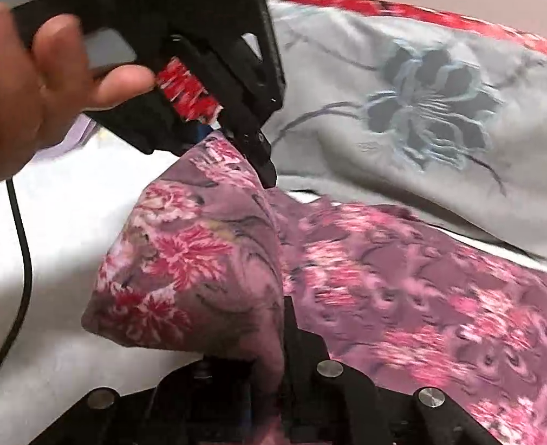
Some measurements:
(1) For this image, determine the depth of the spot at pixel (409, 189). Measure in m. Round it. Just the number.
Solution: 0.35
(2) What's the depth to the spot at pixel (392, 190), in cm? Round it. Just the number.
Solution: 37
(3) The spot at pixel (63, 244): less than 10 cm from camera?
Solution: nope
